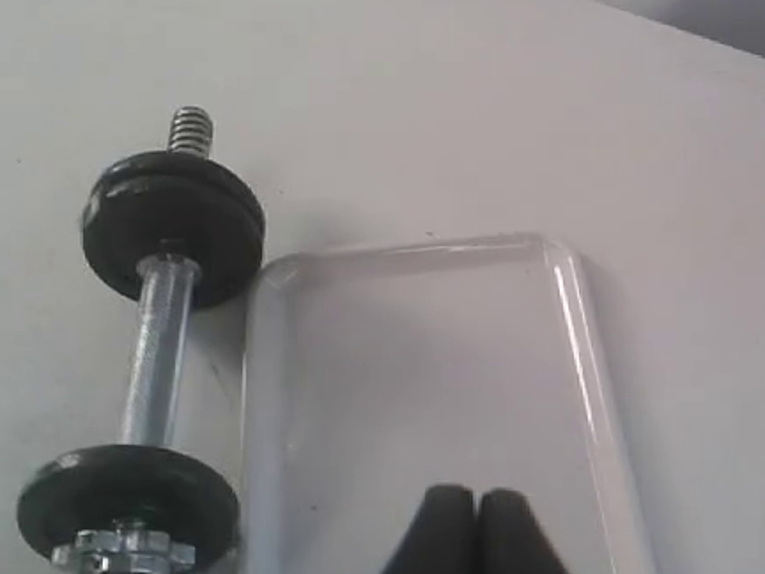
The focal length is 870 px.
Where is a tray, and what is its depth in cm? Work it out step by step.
Location: (594, 378)
Endpoints: (241, 482), (621, 439)
Size in the image = sqrt((621 - 241)**2 + (482 - 439)**2) = 382 px
True size ~ 20.4 cm
Distance = focal length * true size / size in the image = 870 * 20.4 / 382 = 46.5 cm
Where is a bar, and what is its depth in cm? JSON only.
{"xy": [151, 378], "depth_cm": 43.6}
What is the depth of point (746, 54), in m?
0.635
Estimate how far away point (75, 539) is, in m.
0.383
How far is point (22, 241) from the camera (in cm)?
57.8
